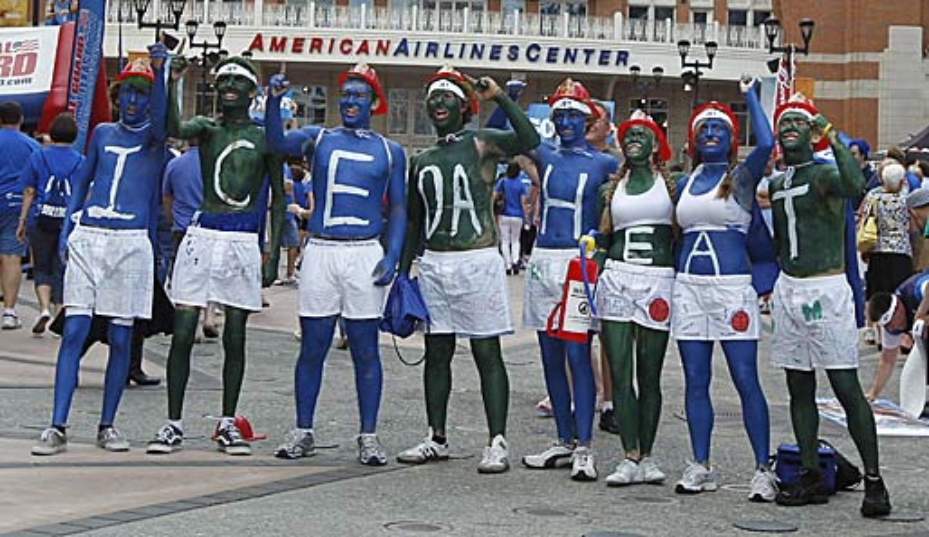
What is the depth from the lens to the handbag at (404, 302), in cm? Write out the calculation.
Opposite edges: (403, 274), (403, 338)
Actual size across the view ≈ 36.0 cm
Size in pixels = 338 − 274 = 64 px
Focal length ≈ 1580 px
Depth = focal length × actual size ÷ size in pixels = 1580 × 36.0 ÷ 64 = 888.8 cm
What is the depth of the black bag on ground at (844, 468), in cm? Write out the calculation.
Opposite edges: (822, 439), (839, 491)
Actual size across the view ≈ 29.7 cm
Size in pixels = √((839 − 822)² + (491 − 439)²) = 55 px
Depth = focal length × actual size ÷ size in pixels = 1580 × 29.7 ÷ 55 = 853.2 cm
